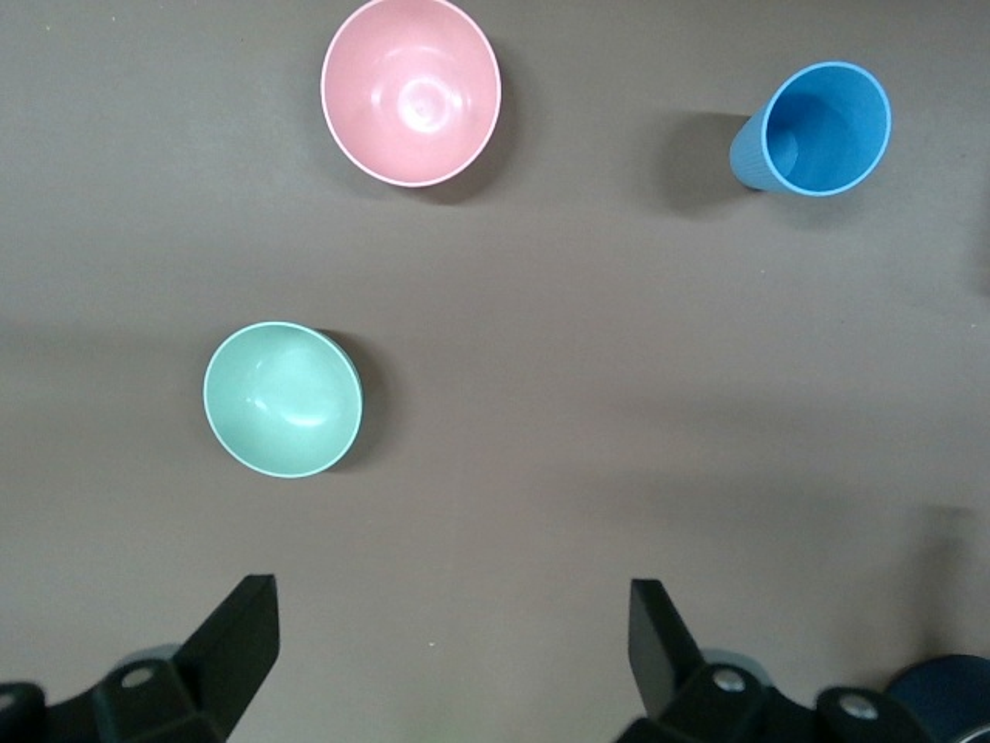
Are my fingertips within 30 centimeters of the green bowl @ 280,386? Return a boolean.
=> false
